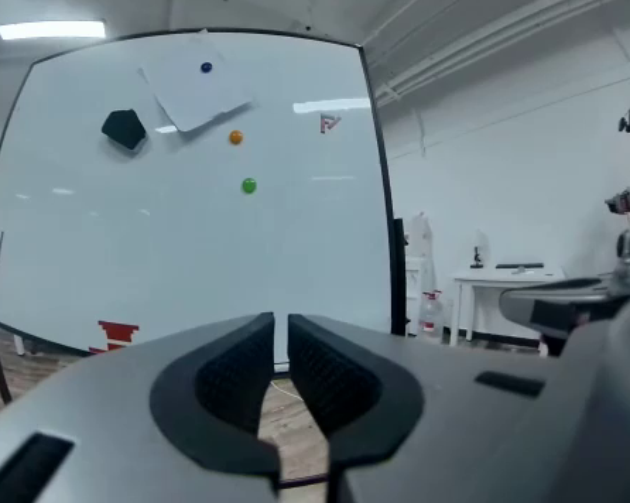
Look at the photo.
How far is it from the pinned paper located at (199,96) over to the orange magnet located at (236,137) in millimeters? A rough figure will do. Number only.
148
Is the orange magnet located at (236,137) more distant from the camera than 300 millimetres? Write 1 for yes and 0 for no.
1
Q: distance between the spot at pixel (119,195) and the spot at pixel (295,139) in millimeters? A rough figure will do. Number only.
427
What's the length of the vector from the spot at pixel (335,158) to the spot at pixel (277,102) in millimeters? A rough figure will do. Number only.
203
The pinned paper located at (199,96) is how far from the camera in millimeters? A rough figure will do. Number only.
370
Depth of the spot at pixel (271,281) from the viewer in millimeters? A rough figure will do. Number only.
446
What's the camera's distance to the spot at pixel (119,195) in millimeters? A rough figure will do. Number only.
337
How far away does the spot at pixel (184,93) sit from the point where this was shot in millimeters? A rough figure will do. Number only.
359
